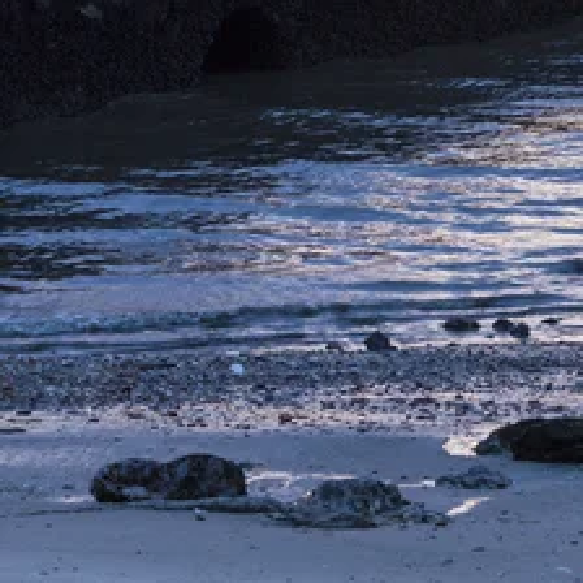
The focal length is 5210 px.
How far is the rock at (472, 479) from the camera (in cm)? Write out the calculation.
Edges: (434, 482), (509, 482)
Real span ≈ 21.0 cm
Apparent span = 509 − 434 = 75 px
Distance from the camera = focal length × real span / apparent span = 5210 × 21.0 / 75 = 1458.8 cm
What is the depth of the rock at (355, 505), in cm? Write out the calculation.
Edges: (284, 512), (412, 511)
Real span ≈ 34.3 cm
Apparent span = √((412 − 284)² + (512 − 511)²) = 128 px
Distance from the camera = focal length × real span / apparent span = 5210 × 34.3 / 128 = 1396.1 cm
